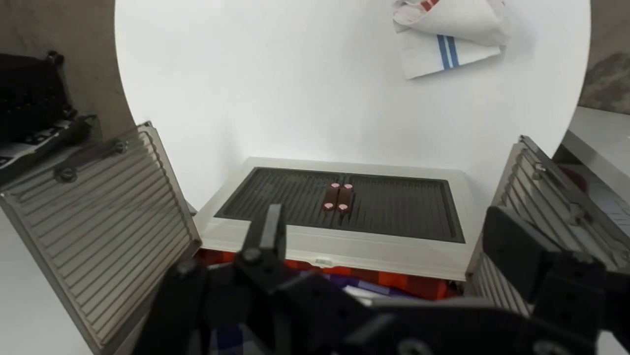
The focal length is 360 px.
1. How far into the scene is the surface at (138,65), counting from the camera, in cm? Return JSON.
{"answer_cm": 79.0}
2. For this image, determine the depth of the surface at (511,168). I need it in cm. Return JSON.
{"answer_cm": 39.8}
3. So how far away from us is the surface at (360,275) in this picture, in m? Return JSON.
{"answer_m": 0.520}
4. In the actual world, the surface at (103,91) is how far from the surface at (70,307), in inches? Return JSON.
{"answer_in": 72.5}
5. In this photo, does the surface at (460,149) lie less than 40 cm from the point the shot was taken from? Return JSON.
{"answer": false}
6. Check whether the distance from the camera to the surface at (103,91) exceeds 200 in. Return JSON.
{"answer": false}
